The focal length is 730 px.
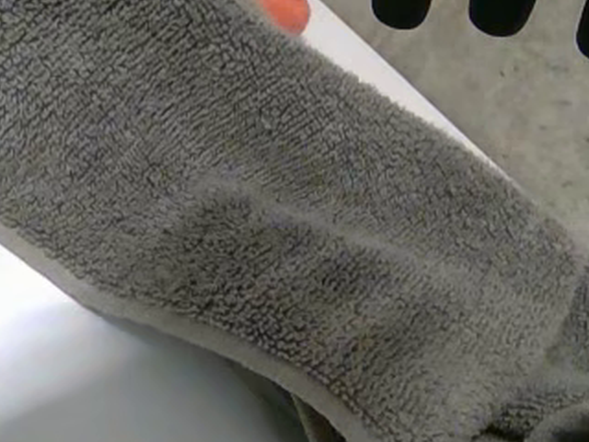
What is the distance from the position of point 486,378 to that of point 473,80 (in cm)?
43.1

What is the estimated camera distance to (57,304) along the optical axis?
0.209 m

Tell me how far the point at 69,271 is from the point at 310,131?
102 millimetres

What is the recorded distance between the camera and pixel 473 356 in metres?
0.243

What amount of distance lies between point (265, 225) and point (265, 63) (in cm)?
5.9

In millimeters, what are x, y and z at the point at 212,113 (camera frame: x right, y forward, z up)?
(-29, 256, 37)

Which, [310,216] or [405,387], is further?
[310,216]

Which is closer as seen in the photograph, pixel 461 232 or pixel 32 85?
pixel 32 85

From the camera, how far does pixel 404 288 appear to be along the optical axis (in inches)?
9.81

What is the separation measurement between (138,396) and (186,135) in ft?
0.308

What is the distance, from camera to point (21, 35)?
228 mm

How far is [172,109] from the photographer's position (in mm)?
249

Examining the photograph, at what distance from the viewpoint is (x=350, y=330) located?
0.222m

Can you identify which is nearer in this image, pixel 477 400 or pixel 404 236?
pixel 477 400

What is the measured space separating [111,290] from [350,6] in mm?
522

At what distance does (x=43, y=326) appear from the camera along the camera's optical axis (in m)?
0.199

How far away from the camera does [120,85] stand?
241 mm

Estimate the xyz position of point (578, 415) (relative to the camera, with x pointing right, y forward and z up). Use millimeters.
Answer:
(75, 188, -51)

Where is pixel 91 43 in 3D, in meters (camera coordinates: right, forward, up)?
(-0.066, 0.237, 0.057)

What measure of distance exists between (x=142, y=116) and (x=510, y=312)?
5.92 inches

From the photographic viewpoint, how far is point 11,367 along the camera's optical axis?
7.25 inches
